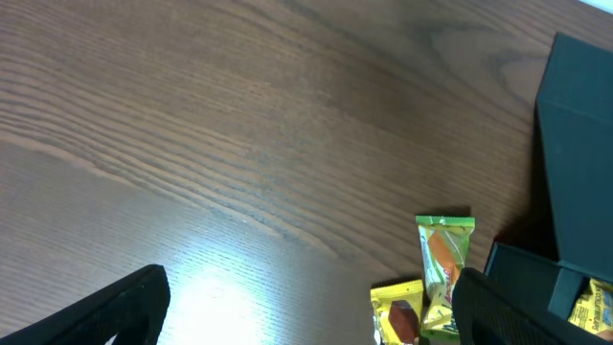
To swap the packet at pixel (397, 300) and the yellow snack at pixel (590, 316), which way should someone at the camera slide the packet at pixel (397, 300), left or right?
right
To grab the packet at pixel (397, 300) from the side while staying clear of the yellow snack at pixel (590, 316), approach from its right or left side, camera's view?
left
